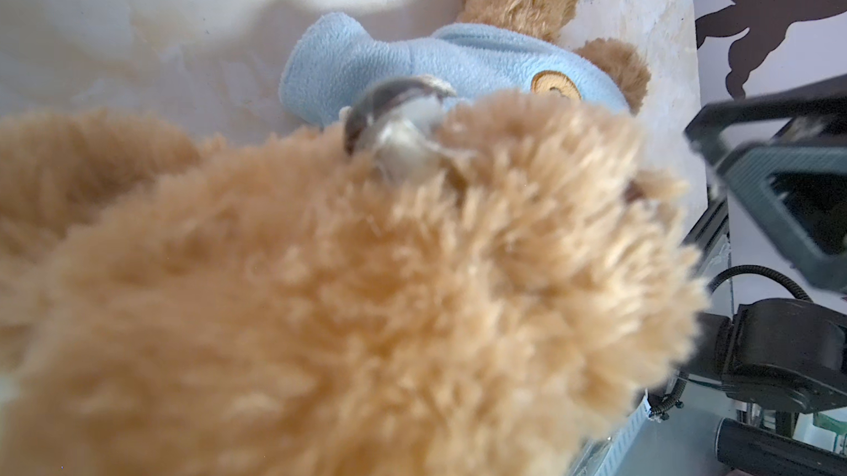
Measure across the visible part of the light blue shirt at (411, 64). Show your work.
Physical span: about 13.4 cm
Endpoints: (284, 71), (581, 57)
Span in pixels = sqrt((581 - 284)^2 + (71 - 57)^2) = 297 px
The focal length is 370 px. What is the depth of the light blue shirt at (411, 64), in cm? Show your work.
Depth = focal length * physical span / span in pixels = 370 * 13.4 / 297 = 16.7 cm
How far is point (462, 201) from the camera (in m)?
0.055
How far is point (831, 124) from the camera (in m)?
0.159
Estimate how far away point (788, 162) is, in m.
0.138
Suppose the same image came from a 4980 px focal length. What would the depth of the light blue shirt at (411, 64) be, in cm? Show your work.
Depth = focal length * physical span / span in pixels = 4980 * 13.4 / 297 = 224.7 cm
